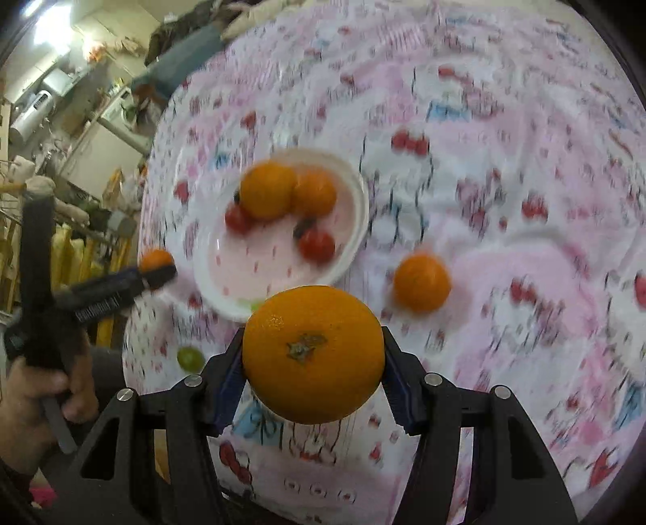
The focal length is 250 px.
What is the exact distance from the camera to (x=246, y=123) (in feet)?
1.148

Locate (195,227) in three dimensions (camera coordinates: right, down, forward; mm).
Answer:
(-161, -57, 309)

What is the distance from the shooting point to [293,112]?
30.3cm

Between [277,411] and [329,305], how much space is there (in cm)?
4.8

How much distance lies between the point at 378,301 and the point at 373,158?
14.3 centimetres

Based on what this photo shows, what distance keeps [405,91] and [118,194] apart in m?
2.141

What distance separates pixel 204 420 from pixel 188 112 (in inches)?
22.78

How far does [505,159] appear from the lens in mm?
163

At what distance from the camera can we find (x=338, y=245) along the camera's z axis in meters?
0.221

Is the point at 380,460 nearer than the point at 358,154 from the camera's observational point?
Yes

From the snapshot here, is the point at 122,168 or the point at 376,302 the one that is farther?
the point at 122,168

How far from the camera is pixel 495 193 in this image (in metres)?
0.167

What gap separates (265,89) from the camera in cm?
39.0

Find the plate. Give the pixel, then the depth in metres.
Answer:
[361, 210], 0.202 metres

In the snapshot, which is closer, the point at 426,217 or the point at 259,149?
the point at 426,217

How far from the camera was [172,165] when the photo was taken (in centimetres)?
40.7

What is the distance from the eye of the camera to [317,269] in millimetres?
219

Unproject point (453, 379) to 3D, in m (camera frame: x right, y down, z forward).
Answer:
(0.094, 0.074, 0.136)
